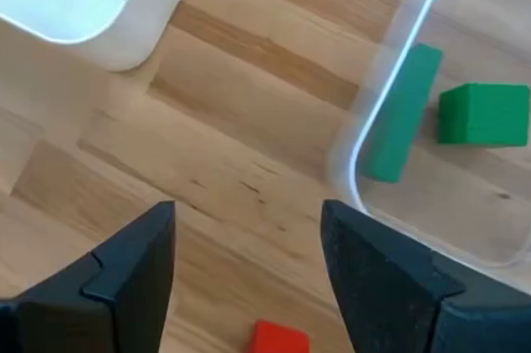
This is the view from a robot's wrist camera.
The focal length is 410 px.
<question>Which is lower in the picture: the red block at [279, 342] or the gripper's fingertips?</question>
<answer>The red block at [279, 342].</answer>
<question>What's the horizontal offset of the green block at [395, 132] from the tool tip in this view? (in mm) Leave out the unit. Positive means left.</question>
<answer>-82</answer>
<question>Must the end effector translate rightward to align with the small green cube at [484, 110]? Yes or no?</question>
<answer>Yes.</answer>
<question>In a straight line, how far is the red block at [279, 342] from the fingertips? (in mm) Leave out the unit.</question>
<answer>142</answer>
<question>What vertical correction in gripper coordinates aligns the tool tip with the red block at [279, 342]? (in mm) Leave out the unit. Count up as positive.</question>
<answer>-120</answer>
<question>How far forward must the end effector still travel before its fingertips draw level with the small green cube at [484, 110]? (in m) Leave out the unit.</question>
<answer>0.10</answer>
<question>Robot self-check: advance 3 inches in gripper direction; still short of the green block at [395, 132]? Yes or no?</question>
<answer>Yes.</answer>
